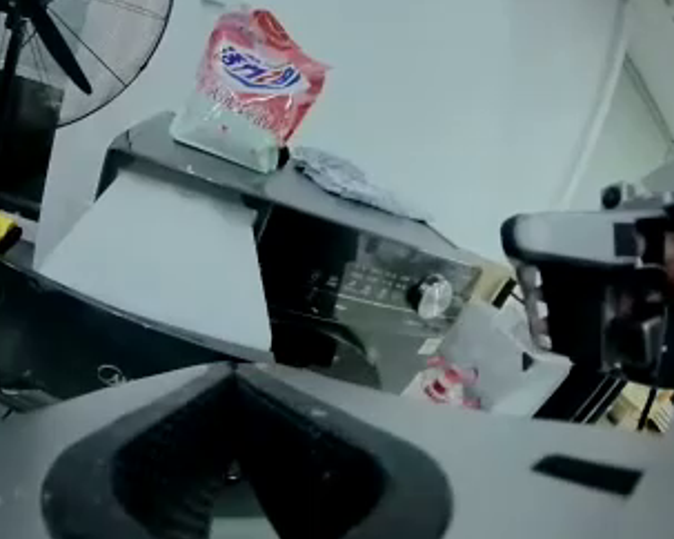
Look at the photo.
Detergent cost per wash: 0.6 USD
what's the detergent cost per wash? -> 0.6 USD
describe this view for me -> A tilted wrist-camera view of a dark appliance with a control knob and a plastic bag on top, with a pale wall behind it and part of a gripper in the foreground.
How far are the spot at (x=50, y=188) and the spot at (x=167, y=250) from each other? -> The 3D distance between the spot at (x=50, y=188) and the spot at (x=167, y=250) comes to 1.033 metres.
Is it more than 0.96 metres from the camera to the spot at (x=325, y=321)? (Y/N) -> N.
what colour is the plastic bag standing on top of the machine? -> The bag is mostly pinkish red.
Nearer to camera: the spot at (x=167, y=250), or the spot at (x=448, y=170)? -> Of the spot at (x=167, y=250) and the spot at (x=448, y=170), the camera is closer to the spot at (x=167, y=250).
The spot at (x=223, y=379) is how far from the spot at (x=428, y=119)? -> The vector from the spot at (x=428, y=119) to the spot at (x=223, y=379) has a length of 1.313 metres.
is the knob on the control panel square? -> no, it's round
